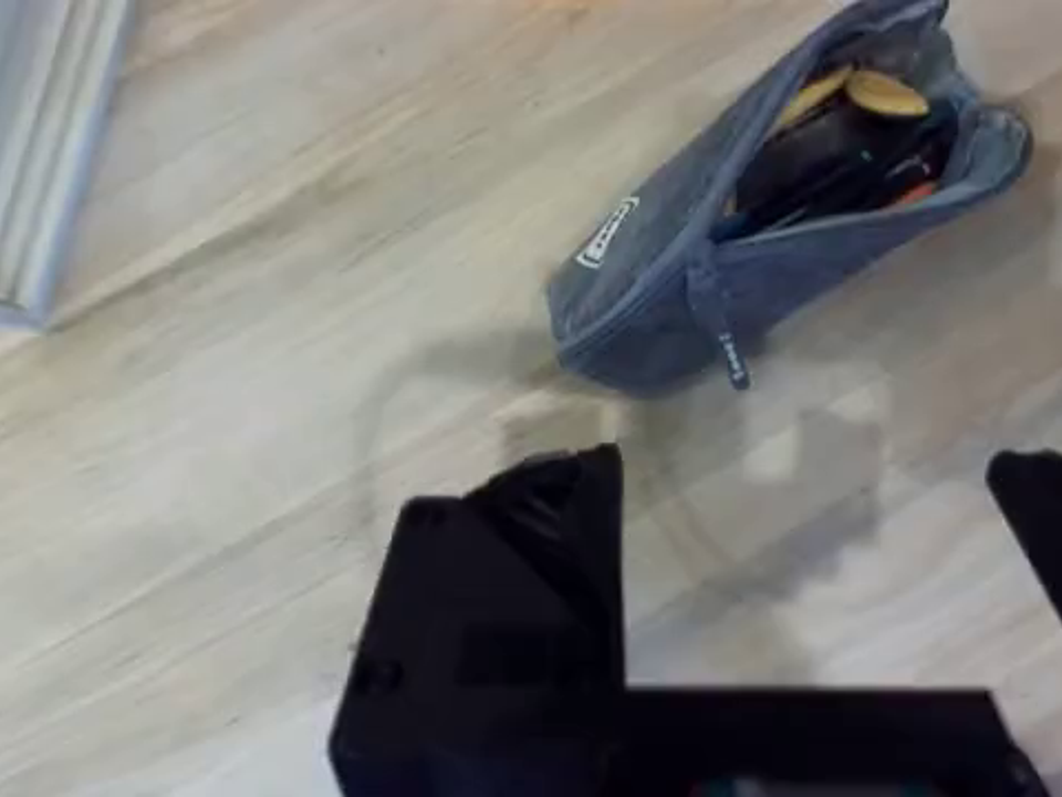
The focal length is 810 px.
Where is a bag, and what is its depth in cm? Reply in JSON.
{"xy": [671, 295], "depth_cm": 33.1}
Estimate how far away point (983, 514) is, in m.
0.421
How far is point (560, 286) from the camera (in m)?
0.383
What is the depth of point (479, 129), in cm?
40.9
